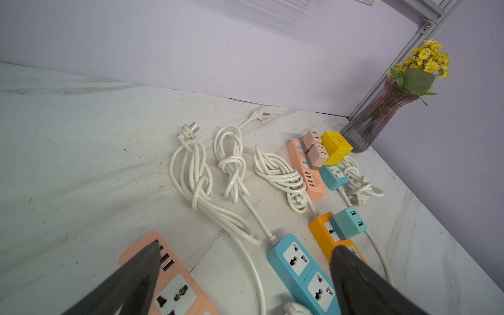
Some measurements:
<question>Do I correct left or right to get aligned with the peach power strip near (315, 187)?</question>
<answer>right</answer>
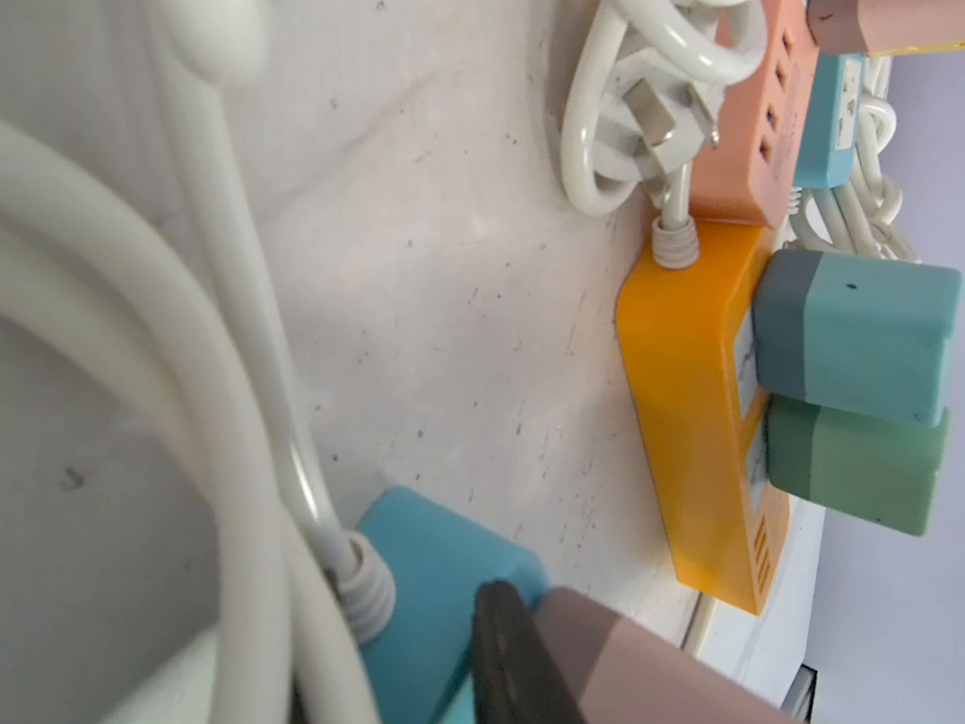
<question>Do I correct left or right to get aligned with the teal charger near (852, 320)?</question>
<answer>right</answer>
